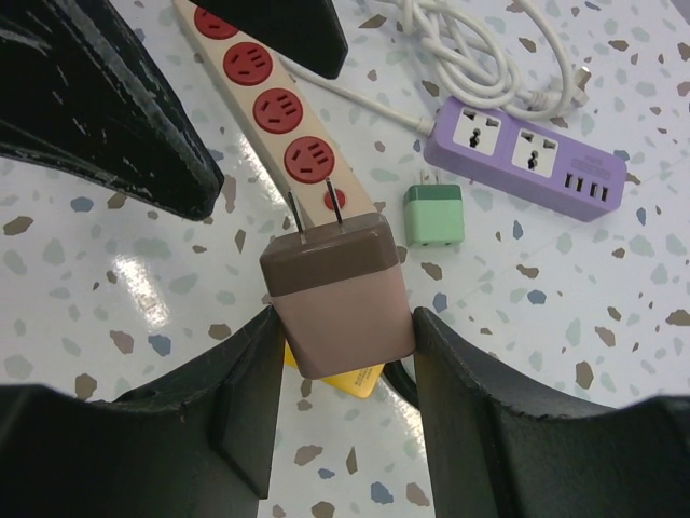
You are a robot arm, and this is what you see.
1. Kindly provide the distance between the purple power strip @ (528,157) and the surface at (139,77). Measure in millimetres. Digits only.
316
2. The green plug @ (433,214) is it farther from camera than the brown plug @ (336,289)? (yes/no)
Yes.
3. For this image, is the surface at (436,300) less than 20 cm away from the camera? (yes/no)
No.
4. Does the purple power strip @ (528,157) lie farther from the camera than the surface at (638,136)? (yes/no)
No.
